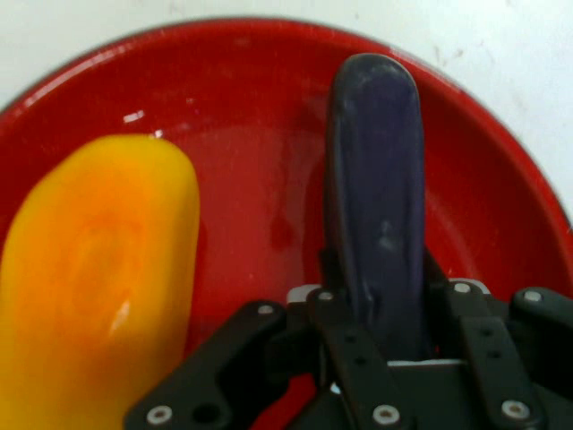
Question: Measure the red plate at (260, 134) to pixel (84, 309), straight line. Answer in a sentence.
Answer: From the red plate at (260, 134) to pixel (84, 309) it is 11.2cm.

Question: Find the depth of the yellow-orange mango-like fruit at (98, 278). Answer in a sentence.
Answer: The estimated depth of the yellow-orange mango-like fruit at (98, 278) from the camera is 16.6cm.

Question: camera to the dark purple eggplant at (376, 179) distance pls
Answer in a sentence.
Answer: The camera is separated from the dark purple eggplant at (376, 179) by 17.4cm.

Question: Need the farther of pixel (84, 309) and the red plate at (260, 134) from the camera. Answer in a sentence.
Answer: Comparing the red plate at (260, 134) and pixel (84, 309), the more distant object is the red plate at (260, 134).

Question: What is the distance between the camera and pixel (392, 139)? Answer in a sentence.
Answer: In this image, the depth of pixel (392, 139) is roughly 17.7cm.

